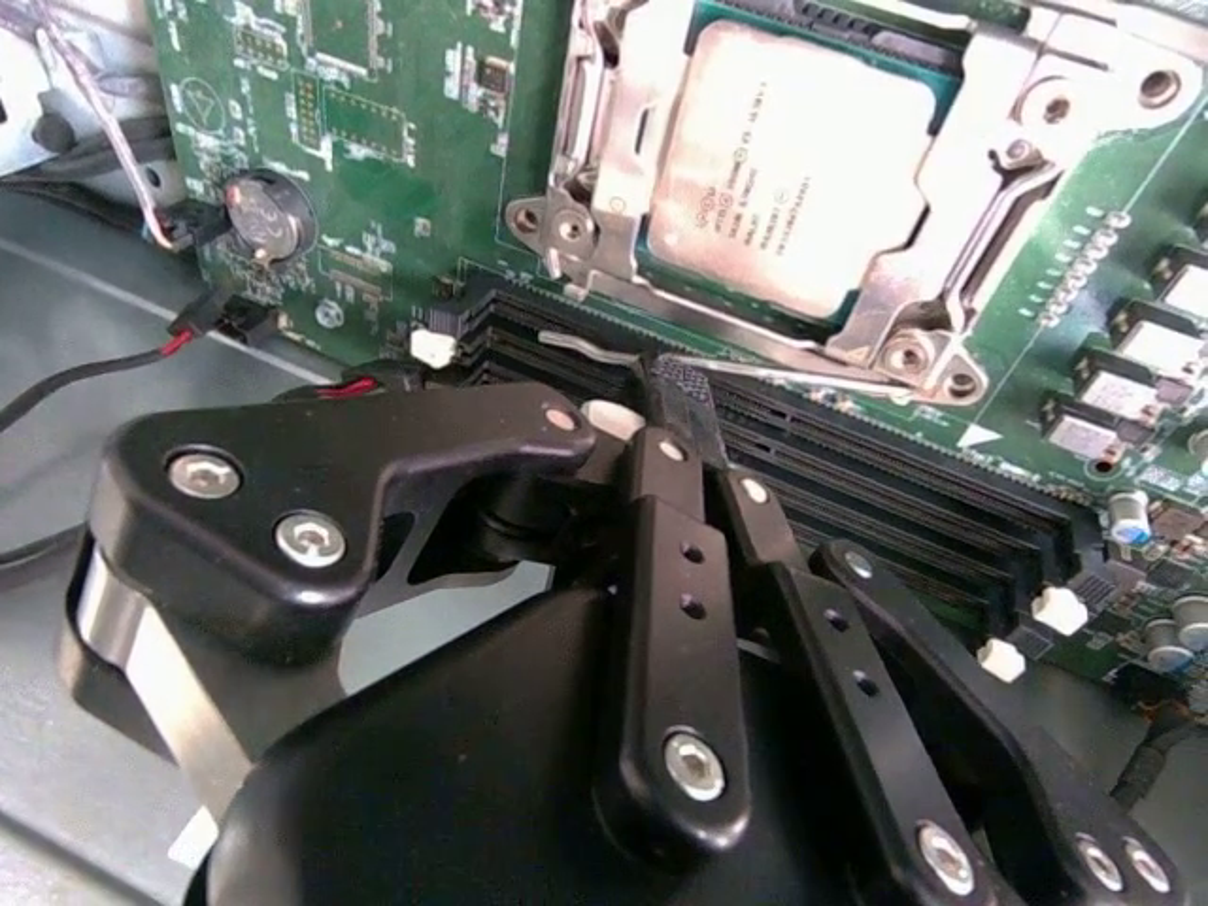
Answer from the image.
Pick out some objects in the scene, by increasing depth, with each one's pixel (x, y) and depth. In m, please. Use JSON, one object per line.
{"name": "metal CPU socket bracket", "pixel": [1029, 104], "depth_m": 0.109}
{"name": "silver capacitor", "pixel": [1129, 523], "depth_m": 0.141}
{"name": "silver capacitor", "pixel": [1190, 614], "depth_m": 0.152}
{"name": "silver capacitor", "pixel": [1165, 654], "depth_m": 0.157}
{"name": "green motherboard", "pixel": [408, 131], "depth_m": 0.157}
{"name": "black cable", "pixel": [1173, 723], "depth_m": 0.158}
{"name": "black cable", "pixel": [76, 165], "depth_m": 0.215}
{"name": "black cable", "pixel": [74, 197], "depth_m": 0.231}

